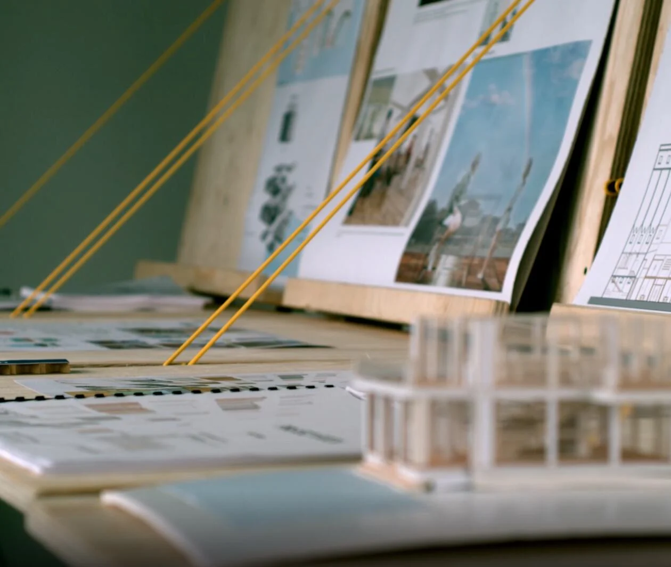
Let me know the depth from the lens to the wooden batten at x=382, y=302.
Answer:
approximately 2.159 m
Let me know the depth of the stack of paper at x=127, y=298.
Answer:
approximately 2.456 m
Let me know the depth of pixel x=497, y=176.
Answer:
approximately 2.074 m
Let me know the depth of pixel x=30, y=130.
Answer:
approximately 3.292 m
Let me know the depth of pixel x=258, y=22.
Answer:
approximately 2.888 m
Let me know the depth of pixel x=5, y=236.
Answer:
approximately 3.272 m
